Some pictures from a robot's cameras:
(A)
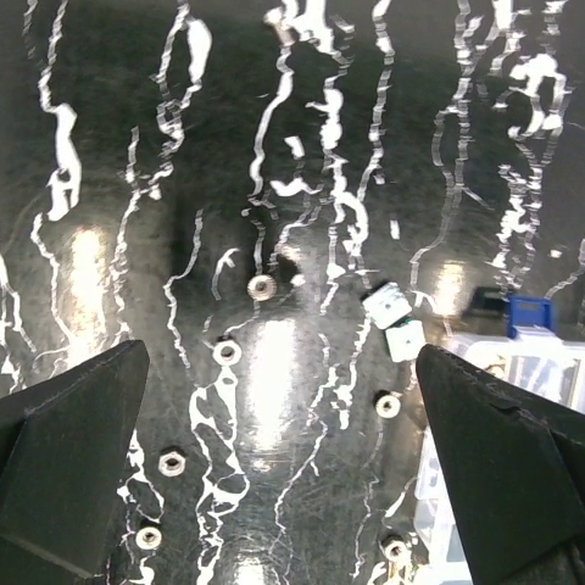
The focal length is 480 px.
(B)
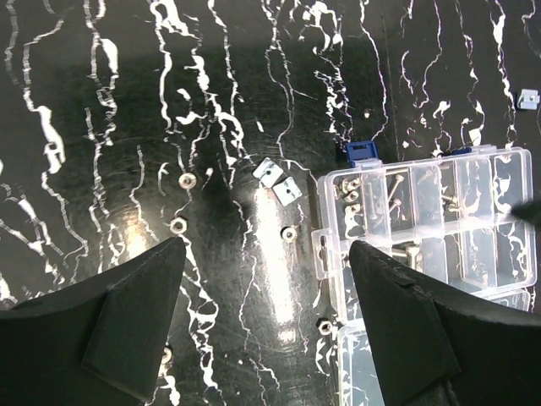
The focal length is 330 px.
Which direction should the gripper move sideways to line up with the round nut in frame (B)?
left
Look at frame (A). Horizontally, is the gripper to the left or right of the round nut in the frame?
right
